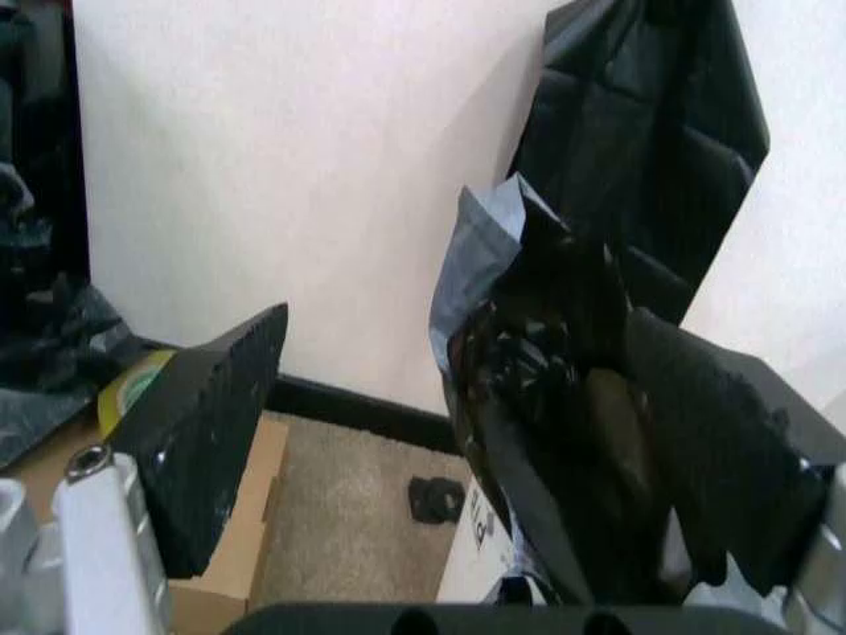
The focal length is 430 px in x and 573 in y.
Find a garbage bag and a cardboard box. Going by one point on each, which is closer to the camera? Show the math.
Garbage bag: pixel (644, 144), depth: about 45.2 cm
Cardboard box: pixel (209, 601), depth: about 38.3 cm
Depths: 38.3 < 45.2
Closer to the camera: cardboard box
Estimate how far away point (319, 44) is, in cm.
45.2
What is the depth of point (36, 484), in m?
0.40
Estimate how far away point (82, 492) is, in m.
0.07
